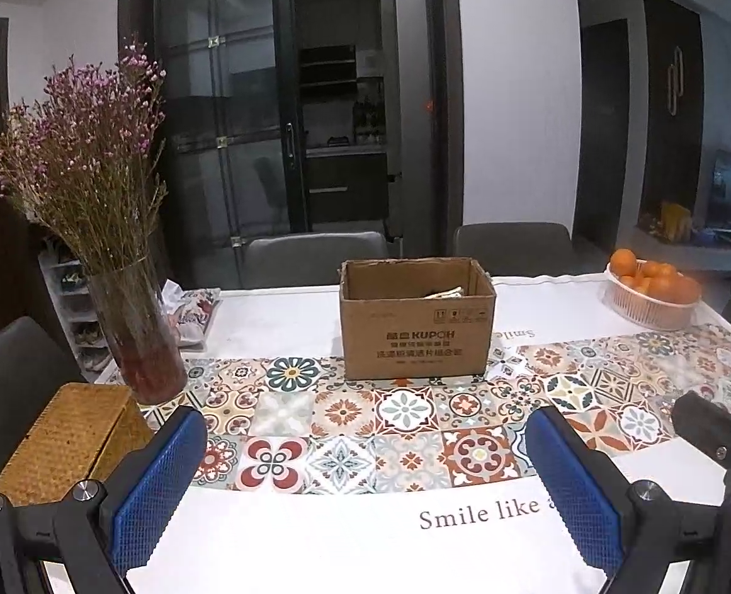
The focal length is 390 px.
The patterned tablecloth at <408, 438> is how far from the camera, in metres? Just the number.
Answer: 0.514
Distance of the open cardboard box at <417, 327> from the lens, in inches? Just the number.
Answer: 22.9
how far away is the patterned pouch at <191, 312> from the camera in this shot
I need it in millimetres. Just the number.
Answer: 763
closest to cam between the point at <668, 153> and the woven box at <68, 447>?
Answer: woven box at <68, 447>
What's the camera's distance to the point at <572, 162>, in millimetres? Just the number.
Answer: 1590
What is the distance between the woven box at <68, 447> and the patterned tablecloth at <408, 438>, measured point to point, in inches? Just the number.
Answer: 18.5
